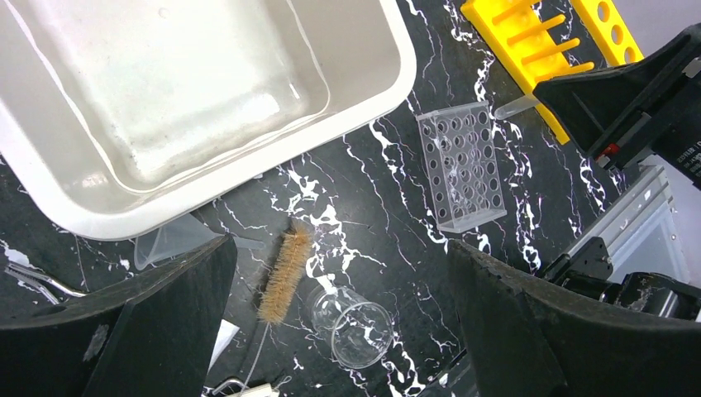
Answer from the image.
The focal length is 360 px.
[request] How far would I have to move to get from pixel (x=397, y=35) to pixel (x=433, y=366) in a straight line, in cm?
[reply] Approx. 36.9 centimetres
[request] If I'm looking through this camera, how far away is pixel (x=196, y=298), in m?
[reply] Approx. 0.112 metres
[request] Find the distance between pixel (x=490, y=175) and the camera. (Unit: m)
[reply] Approx. 0.435 metres
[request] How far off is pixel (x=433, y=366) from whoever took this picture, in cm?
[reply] Approx. 42.3 centimetres
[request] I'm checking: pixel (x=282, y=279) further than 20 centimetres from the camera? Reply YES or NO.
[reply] YES
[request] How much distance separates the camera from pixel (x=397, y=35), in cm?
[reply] Approx. 21.7 centimetres
